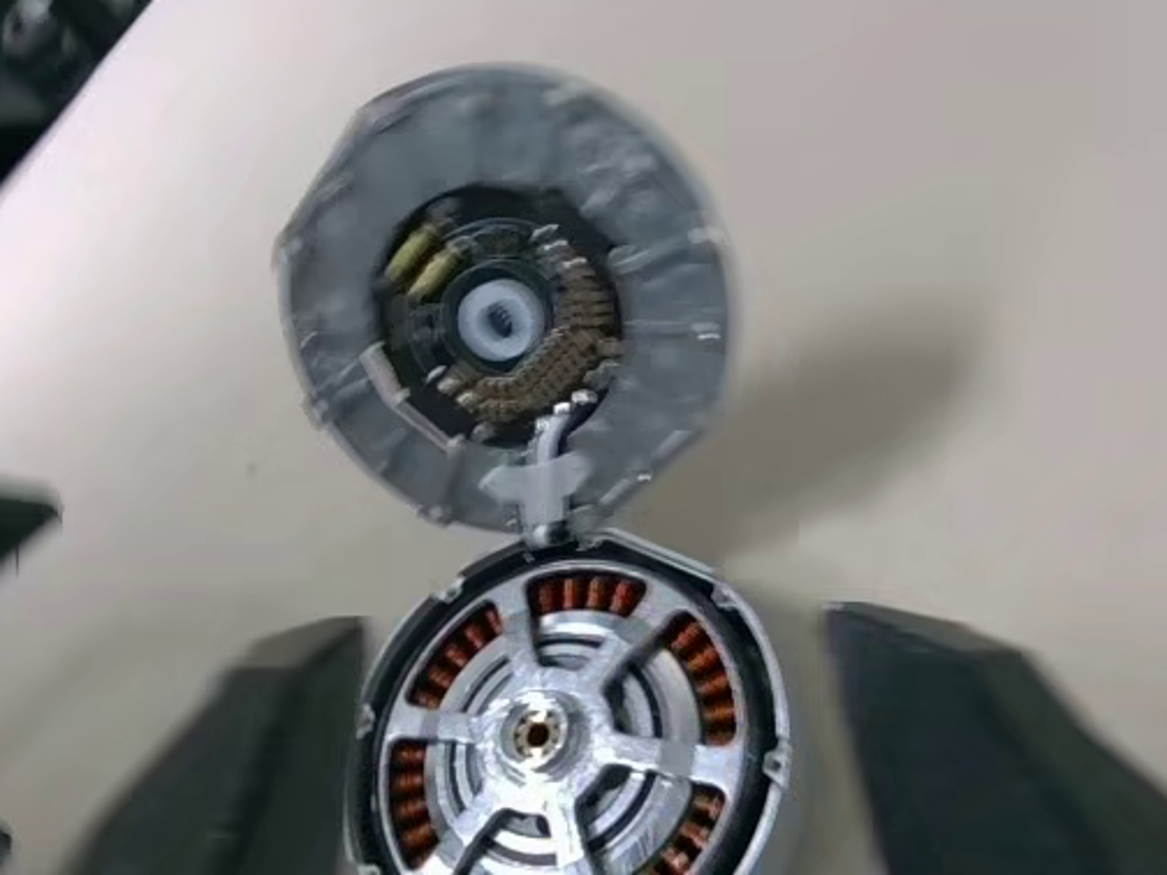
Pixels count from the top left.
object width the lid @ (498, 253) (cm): 8.6
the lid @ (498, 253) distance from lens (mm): 173
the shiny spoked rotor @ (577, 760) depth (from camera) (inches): 6.8
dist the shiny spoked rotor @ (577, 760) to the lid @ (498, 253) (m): 0.098
